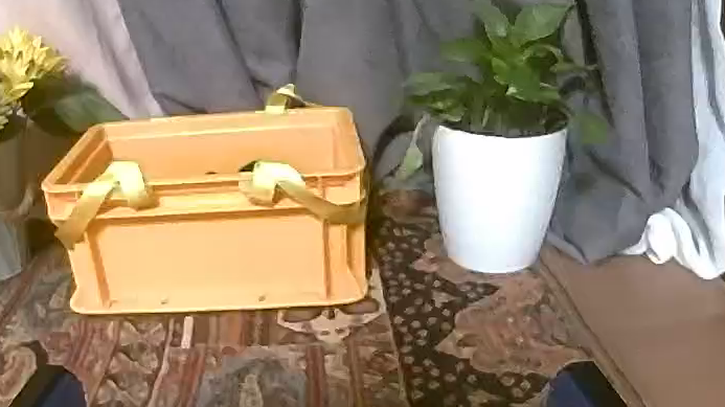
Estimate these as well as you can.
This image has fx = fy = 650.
Is the orange bin at pixel (x=227, y=208) over 20 centimetres across?
Answer: yes
For the orange bin at pixel (x=227, y=208), the stationary target, which direction must the white potted plant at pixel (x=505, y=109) be moved horizontally in the image?
Answer: left
In the image, should the orange bin at pixel (x=227, y=208) move up or down to reach the white potted plant?
Answer: up
